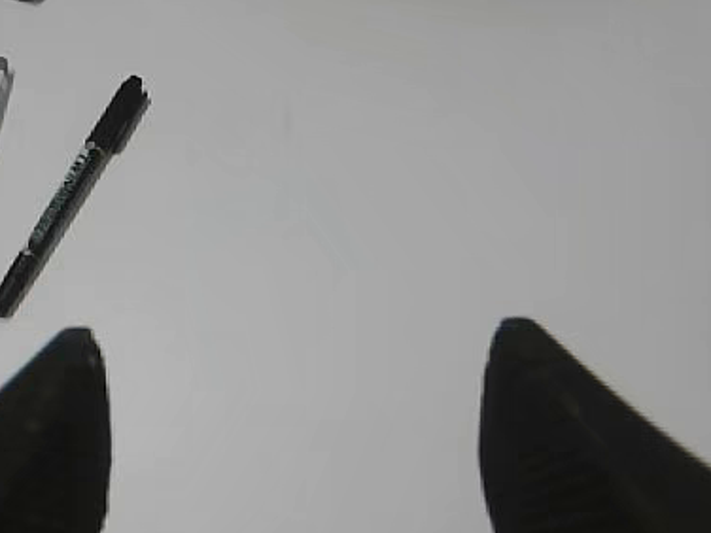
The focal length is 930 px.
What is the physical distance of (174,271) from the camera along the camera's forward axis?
15.19 inches

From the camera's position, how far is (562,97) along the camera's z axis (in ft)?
1.494

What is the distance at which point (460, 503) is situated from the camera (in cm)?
34.0

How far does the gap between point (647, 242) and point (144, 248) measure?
0.216 meters

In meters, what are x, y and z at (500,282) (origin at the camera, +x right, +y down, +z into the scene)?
(0.060, 0.006, 0.393)

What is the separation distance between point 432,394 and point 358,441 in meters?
0.035

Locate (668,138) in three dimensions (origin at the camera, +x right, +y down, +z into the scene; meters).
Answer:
(0.147, -0.061, 0.444)

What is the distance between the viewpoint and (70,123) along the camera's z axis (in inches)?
16.81

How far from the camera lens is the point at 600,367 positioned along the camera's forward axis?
373mm

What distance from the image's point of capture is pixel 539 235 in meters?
0.407

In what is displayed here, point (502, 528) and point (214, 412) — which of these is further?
point (214, 412)

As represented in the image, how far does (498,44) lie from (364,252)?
150 mm

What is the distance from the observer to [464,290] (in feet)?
1.277

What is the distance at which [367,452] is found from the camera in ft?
1.142

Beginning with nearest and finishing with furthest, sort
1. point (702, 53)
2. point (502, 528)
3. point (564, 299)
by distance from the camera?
point (502, 528)
point (564, 299)
point (702, 53)

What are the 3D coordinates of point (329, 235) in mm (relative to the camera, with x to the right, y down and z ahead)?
(-11, -14, 400)

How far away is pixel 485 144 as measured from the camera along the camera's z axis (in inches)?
17.14

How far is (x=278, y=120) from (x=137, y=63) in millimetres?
80

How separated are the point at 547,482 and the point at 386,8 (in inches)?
16.45

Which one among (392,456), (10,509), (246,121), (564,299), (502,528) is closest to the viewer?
(10,509)

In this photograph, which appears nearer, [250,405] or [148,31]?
[250,405]

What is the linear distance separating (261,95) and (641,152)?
0.181 meters

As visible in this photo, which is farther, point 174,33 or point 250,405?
point 174,33
